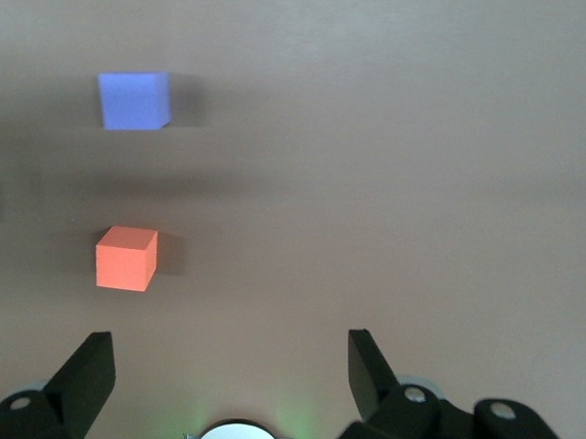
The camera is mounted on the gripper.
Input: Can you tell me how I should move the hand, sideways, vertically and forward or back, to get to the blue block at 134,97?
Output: 117 millimeters left / 130 millimeters up / 278 millimeters forward
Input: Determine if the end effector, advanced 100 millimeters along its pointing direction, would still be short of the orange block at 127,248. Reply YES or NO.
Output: YES
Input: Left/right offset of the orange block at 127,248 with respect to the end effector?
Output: 147 millimeters left
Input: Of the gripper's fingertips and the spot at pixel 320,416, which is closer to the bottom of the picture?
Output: the spot at pixel 320,416
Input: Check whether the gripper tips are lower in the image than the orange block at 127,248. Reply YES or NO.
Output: YES
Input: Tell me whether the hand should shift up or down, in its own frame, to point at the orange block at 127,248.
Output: down
